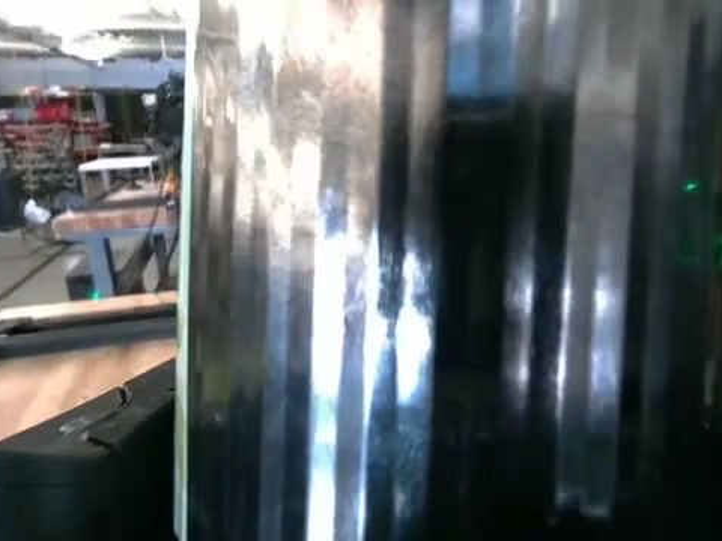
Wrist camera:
pixel 319,95 observed depth - 5.2 cm.
measured depth of pixel 206,388 - 5.9 cm.
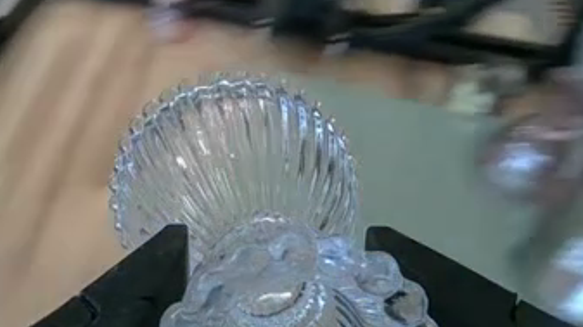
pixel 296,314 observed depth - 10.2 cm.
measured depth of pixel 180,301 - 8.9 cm.
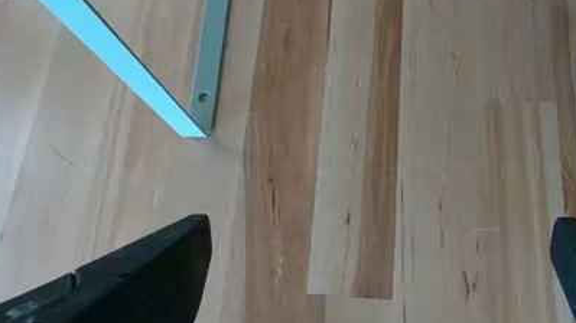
pixel 318,72 observed depth - 28.5 cm.
measured depth of pixel 16,118 - 31.1 cm.
